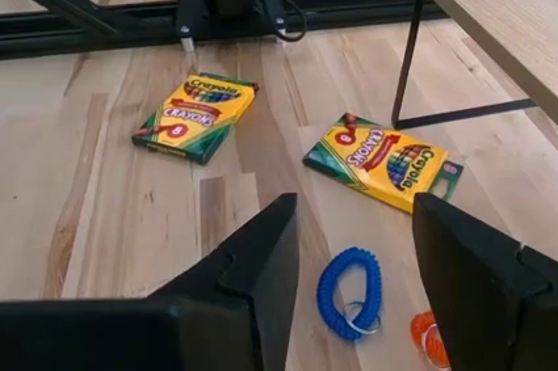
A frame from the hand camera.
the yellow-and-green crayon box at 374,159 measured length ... 11.5 cm
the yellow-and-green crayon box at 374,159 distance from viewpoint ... 34.9 cm
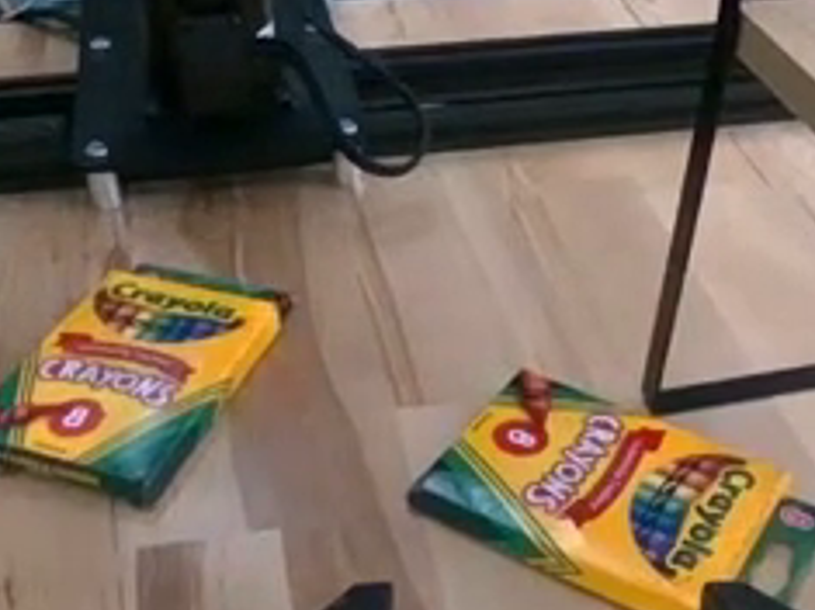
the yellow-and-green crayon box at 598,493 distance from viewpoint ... 34.9 cm
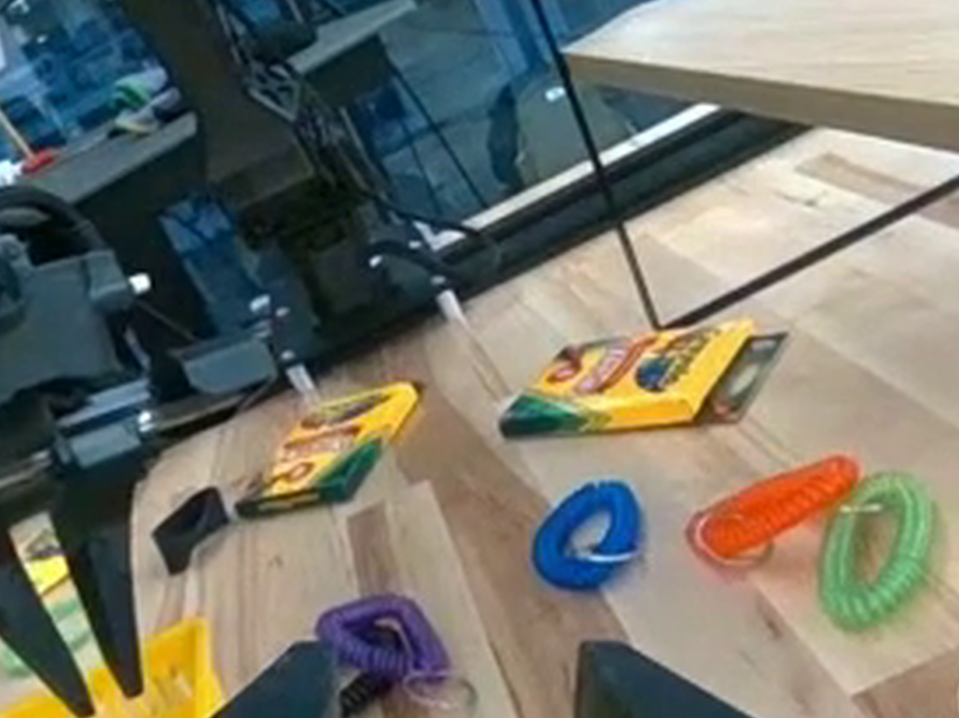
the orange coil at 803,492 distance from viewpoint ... 37.7 cm
